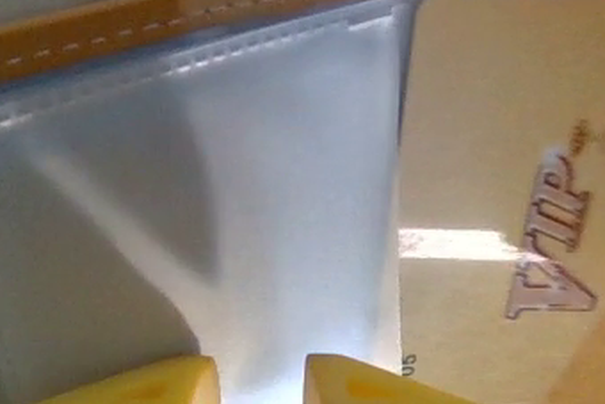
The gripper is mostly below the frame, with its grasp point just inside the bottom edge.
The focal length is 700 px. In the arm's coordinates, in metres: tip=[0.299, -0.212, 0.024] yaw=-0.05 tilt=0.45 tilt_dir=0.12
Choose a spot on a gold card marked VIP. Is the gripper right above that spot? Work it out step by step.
Gold card marked VIP: at (545, 180)
Where the gripper would land: (238, 364)
Error right in the image ≈ 0.045 m
Error up in the image ≈ 0.023 m
Image right, in the arm's axes = (cos(yaw), sin(yaw)) = (cos(-0.05), sin(-0.05)) = (0.999, -0.050)
Image up, in the arm's axes = (-sin(yaw), cos(yaw)) = (0.050, 0.999)
Move = error right * image right + error up * image up = 0.045 * (0.999, -0.050) + 0.023 * (0.050, 0.999) = (0.046, 0.021) m
Target = tip + move = (0.299, -0.212) + (0.046, 0.021) = (0.345, -0.191) m
Distance to move = sqrt(0.046^2 + 0.021^2) = 0.051 m
Lined up (within 0.02 m)? 0.051 >= 0.02, so no
